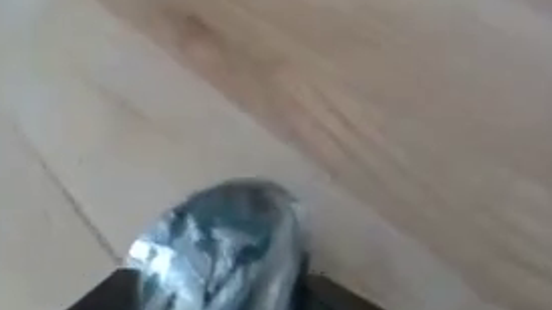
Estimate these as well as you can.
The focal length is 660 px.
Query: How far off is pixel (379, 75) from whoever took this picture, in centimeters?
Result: ~13.1cm
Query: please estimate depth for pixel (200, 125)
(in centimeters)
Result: ~14.8cm
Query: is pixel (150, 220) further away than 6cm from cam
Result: yes
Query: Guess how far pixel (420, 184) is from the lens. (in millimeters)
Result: ~120mm
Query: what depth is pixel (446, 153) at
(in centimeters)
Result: ~12.0cm
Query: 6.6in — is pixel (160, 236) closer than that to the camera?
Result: yes
